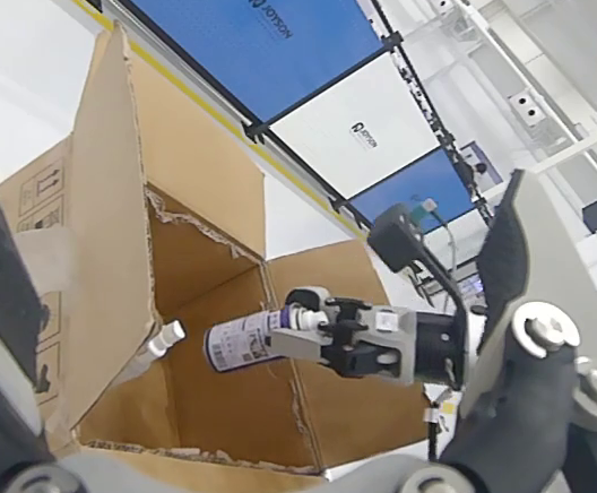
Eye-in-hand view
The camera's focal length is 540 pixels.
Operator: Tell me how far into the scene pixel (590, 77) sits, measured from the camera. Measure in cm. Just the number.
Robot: 635
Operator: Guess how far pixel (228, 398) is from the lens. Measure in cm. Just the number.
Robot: 62
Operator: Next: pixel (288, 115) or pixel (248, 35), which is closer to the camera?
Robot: pixel (248, 35)
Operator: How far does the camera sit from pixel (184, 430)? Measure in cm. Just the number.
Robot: 63
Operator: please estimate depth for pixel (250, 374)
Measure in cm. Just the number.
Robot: 61
